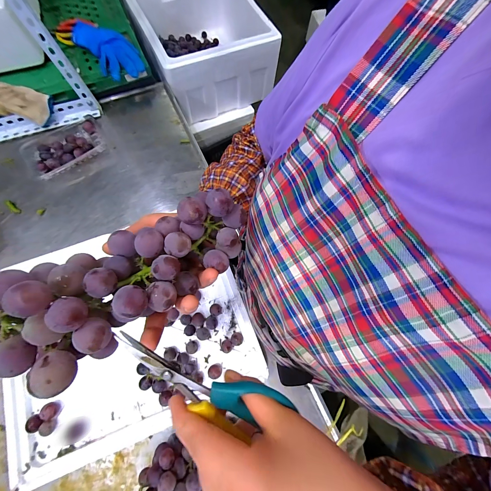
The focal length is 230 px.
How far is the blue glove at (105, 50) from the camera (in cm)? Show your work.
Edge pixels: (80, 20), (134, 78)
Real span across the view ≈ 20.8 cm
Apparent span = sqrt((134 - 80)^2 + (78 - 20)^2) = 79 px
Distance from the camera = focal length * real span / apparent span = 230 * 20.8 / 79 = 60.6 cm
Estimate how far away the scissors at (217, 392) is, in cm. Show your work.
Edge pixels: (115, 332), (297, 412)
Real span across the view ≈ 14.5 cm
Apparent span = sqrt((297 - 115)^2 + (412 - 332)^2) = 199 px
Distance from the camera = focal length * real span / apparent span = 230 * 14.5 / 199 = 16.8 cm
